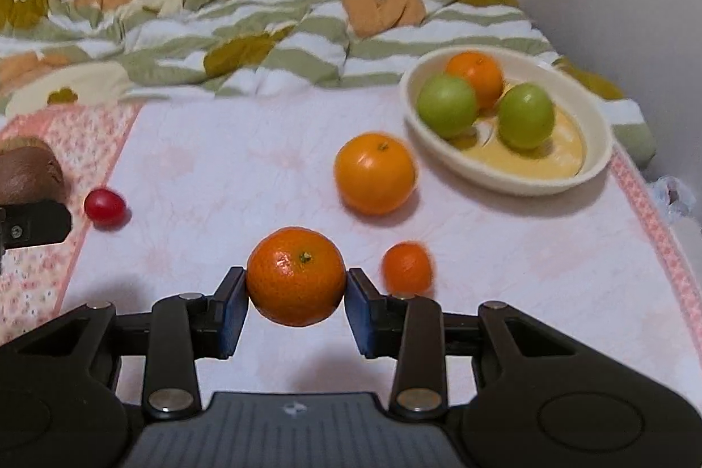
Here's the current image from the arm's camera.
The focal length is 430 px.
Edge to edge, how wide is the big orange at 295,272? Use a full sentence.

The big orange at 295,272 has a width of 3.1cm.

What is the distance between the camera and the big orange at 295,272? Use a full sentence.

As far as I can tell, the big orange at 295,272 is 12.7cm from the camera.

